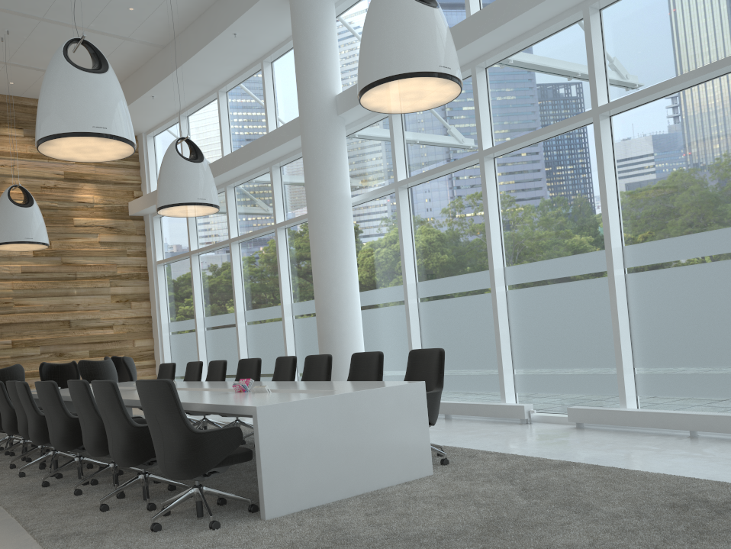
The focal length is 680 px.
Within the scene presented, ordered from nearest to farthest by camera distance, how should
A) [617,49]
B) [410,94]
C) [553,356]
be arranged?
[410,94] < [617,49] < [553,356]

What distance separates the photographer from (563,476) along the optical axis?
15.6 feet

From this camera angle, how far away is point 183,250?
1474 cm

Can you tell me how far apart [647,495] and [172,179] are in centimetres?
725

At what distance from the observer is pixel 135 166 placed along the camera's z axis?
51.1 ft

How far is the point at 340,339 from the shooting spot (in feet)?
31.0

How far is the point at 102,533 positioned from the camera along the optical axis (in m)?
4.23

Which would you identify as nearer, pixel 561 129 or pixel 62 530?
pixel 62 530

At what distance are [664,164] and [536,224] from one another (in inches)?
62.6

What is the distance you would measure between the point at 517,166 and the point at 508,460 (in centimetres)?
376

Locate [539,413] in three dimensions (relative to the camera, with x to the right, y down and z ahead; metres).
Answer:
(1.98, 1.58, 7.65)

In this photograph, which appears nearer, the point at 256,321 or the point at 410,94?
the point at 410,94

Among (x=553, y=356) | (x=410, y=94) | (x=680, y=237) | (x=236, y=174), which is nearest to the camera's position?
(x=410, y=94)

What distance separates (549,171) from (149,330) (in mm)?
10659

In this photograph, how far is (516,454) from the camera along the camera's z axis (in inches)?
223

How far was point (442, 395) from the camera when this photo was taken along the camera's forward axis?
353 inches

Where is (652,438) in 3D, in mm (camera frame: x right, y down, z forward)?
(2556, 1459, 5961)

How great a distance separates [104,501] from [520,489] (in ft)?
10.4

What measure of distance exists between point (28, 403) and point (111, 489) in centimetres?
161

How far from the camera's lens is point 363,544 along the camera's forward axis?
140 inches

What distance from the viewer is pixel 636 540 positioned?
3260mm

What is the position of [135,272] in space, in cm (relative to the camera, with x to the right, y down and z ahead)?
(-520, -5, 1527)

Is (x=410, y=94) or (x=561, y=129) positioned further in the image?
(x=561, y=129)
